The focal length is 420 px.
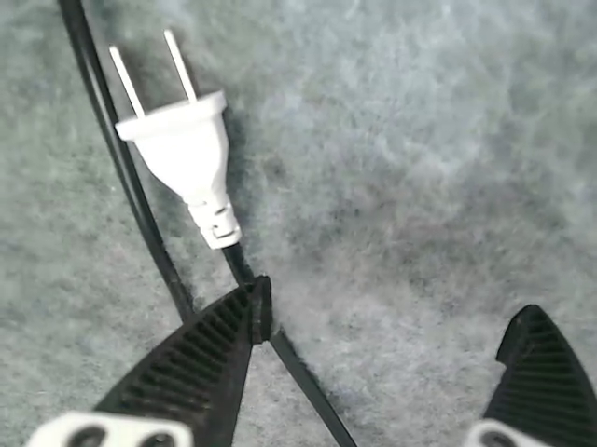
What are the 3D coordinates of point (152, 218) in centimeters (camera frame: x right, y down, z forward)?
(-4.2, -0.2, 11.4)

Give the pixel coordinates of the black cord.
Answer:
[305, 384]

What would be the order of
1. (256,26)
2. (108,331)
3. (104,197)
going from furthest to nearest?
(108,331) → (104,197) → (256,26)

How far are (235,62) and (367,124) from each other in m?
0.034

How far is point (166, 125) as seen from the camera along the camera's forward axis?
93 mm

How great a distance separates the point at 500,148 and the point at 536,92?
0.014m

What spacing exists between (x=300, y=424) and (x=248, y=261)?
0.245ft

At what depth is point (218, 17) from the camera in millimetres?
92

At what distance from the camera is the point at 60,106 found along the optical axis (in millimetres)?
102

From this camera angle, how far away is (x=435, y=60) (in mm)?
95

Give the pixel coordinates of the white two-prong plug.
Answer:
[182, 140]

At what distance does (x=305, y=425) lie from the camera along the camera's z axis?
0.158m

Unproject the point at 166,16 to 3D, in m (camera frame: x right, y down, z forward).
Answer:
(-0.031, -0.045, 0.092)

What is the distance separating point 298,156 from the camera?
107mm

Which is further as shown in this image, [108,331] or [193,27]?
[108,331]

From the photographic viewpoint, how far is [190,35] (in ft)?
0.308

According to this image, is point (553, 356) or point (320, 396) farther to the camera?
point (320, 396)

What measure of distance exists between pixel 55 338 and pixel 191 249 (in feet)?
0.202

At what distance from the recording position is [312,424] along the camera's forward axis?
157 millimetres
